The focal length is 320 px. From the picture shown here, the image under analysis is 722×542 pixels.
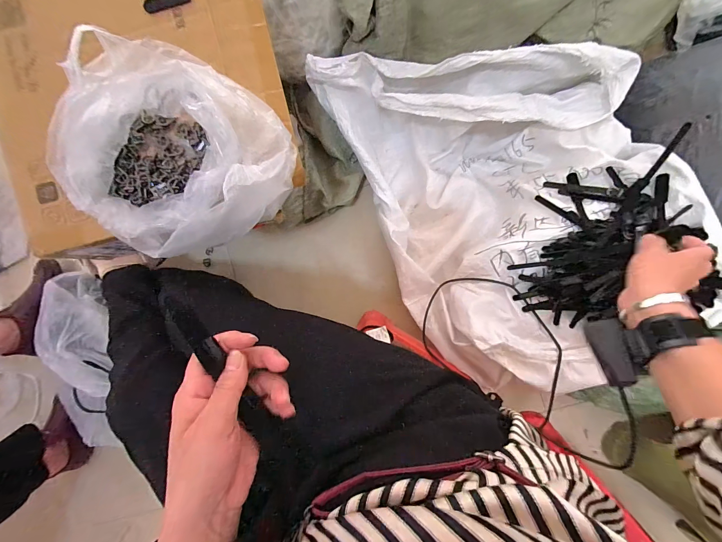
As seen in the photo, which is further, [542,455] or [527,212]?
[527,212]

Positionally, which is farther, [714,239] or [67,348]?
[67,348]

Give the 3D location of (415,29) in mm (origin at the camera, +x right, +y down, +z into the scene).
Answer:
(99, -437, 578)

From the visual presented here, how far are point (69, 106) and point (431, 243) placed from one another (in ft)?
1.971

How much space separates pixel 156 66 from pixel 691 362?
0.604 metres

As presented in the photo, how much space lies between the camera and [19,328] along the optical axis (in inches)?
26.34

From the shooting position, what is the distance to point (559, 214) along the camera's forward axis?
557 mm

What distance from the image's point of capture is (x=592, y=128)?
56.5cm

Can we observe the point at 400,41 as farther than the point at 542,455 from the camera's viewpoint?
Yes

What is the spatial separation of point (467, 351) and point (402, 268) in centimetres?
19.9

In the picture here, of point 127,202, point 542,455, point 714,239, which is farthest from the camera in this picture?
point 714,239

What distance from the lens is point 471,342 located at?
0.584 m

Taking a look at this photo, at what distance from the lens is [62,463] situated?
0.649m

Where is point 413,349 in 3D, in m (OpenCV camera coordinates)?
(0.103, 0.153, 0.624)

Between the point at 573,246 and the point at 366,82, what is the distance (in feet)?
1.585

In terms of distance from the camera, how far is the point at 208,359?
25.2cm

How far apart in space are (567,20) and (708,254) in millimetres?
397

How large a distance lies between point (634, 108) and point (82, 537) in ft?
5.265

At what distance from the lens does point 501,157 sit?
0.659 meters

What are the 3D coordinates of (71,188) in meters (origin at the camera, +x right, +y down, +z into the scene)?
(-0.298, -0.085, 0.329)

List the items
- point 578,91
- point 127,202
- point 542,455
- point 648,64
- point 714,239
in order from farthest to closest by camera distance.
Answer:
1. point 648,64
2. point 578,91
3. point 714,239
4. point 127,202
5. point 542,455

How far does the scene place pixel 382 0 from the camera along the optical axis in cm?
55.4

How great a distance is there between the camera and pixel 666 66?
0.614m
